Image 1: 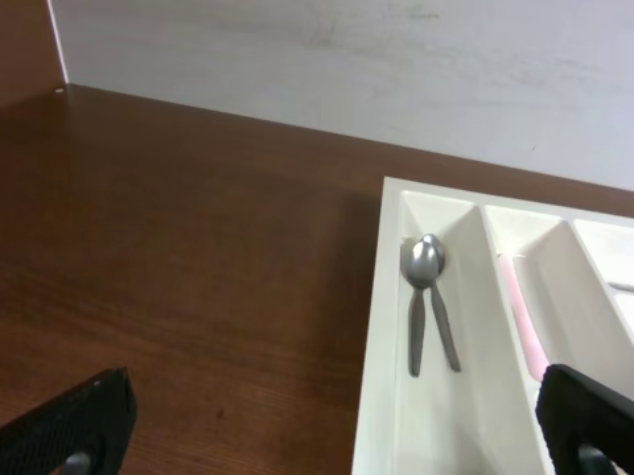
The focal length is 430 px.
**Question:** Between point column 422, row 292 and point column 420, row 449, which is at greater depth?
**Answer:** Point column 422, row 292

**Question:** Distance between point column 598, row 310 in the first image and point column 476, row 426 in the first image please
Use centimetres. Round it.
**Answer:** Roughly 13 cm

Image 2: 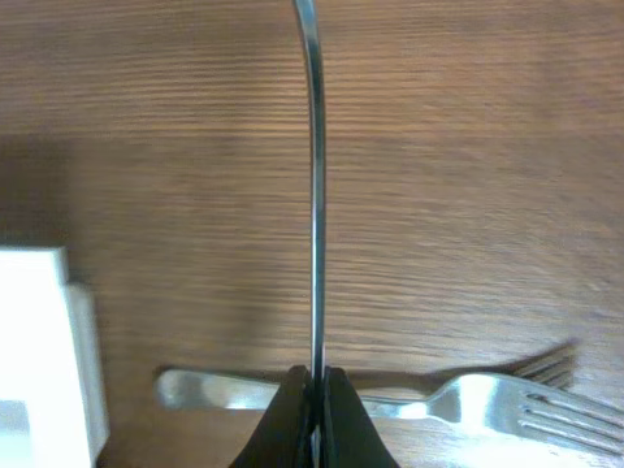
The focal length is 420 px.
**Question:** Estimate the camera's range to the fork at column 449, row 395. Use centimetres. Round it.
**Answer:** Roughly 18 cm

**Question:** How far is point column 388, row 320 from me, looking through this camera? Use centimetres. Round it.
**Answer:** Roughly 18 cm

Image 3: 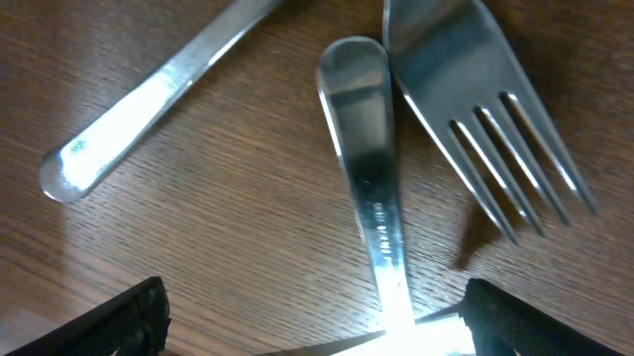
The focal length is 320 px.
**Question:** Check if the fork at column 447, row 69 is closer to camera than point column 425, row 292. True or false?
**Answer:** True

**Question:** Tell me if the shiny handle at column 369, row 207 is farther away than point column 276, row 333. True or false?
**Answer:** False

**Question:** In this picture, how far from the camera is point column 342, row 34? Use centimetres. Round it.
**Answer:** Roughly 9 cm

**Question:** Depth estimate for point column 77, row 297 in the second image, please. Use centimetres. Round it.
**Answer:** Roughly 19 cm

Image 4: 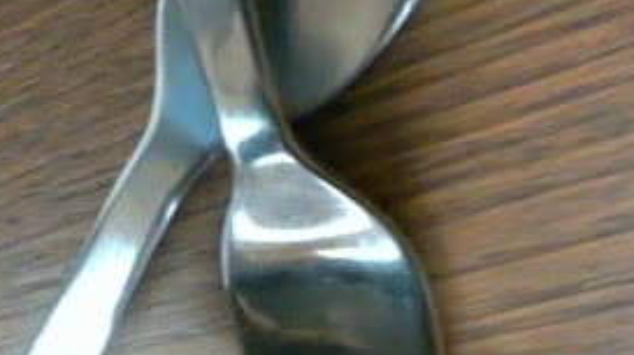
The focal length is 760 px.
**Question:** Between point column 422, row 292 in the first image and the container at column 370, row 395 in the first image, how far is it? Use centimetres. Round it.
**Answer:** Roughly 16 cm

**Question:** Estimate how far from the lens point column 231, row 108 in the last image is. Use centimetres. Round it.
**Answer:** Roughly 9 cm

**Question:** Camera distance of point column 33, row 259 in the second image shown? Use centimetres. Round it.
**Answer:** Roughly 19 cm

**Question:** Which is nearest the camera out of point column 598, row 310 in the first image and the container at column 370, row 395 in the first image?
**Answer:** The container at column 370, row 395 in the first image

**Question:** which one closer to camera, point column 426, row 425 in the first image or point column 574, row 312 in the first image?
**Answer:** Point column 426, row 425 in the first image

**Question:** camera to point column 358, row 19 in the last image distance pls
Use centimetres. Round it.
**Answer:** Roughly 8 cm

